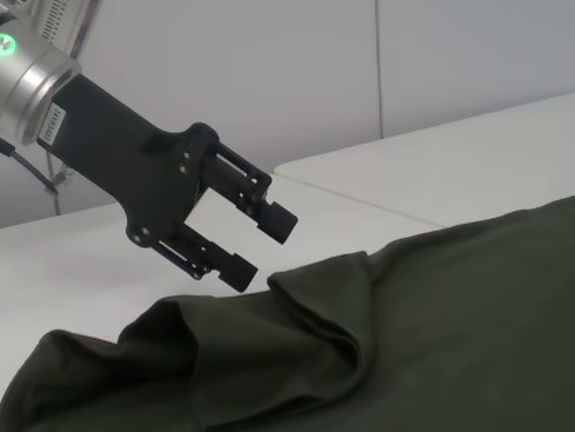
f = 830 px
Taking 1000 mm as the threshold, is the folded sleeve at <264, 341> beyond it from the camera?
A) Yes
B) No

B)

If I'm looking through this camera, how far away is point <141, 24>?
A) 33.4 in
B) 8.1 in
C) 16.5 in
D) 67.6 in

A)

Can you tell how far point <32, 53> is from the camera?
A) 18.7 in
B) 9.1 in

A)

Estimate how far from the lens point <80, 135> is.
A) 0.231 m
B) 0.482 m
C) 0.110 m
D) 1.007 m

B)

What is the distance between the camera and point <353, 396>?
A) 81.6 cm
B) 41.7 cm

B)

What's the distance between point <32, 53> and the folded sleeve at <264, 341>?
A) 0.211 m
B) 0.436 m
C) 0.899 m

A)

